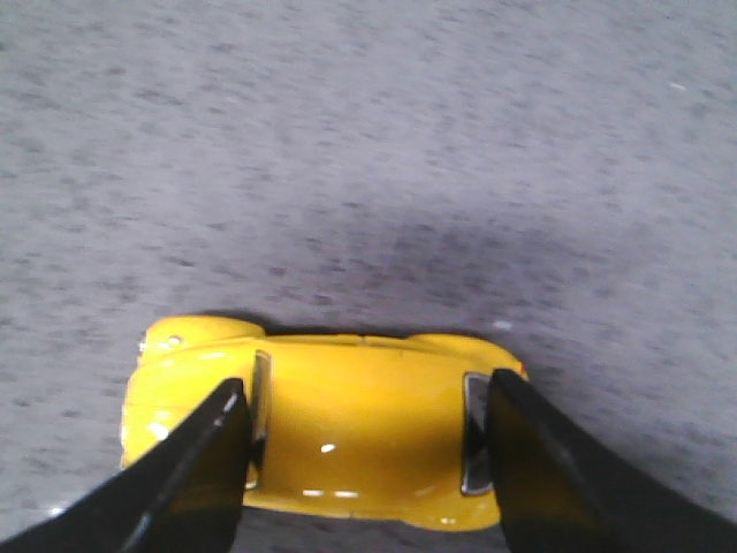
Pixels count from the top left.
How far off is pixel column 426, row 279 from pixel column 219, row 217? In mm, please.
Approximately 64 mm

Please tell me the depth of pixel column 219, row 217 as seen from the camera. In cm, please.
Approximately 16.7 cm

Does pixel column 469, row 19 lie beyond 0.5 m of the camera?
No

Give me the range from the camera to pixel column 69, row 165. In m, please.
Approximately 0.169 m

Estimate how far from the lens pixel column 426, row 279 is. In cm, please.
Approximately 16.5 cm

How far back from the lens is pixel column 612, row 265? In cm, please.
Approximately 16.9 cm

